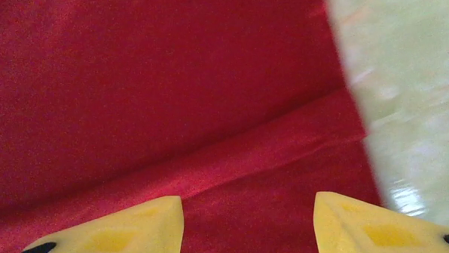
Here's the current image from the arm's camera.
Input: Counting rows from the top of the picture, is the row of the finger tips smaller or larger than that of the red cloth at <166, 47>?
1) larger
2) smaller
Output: 1)
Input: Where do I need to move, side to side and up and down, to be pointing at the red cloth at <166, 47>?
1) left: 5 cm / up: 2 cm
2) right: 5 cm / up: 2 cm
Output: 1)
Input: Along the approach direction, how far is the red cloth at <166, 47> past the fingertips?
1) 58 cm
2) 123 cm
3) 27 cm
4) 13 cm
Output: 4)
